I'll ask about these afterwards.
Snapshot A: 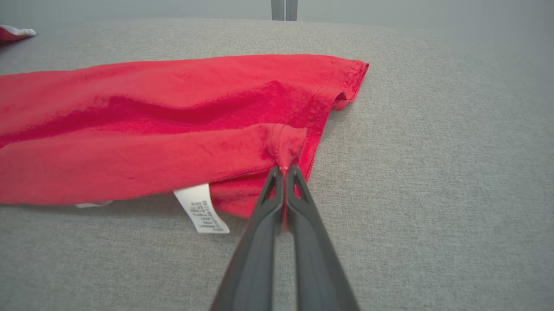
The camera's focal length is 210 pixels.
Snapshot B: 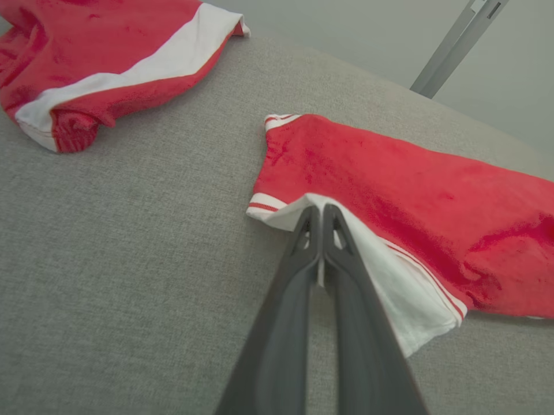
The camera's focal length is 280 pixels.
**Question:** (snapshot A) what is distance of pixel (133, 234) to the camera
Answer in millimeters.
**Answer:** 160

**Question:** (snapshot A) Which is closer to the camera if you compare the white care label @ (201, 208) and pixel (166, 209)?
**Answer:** white care label @ (201, 208)

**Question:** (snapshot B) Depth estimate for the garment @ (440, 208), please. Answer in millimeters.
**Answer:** 209

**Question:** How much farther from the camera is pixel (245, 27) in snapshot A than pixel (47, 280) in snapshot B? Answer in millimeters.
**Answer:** 182

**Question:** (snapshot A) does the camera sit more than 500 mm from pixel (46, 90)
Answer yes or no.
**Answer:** no

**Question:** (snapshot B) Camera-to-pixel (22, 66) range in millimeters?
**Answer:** 178

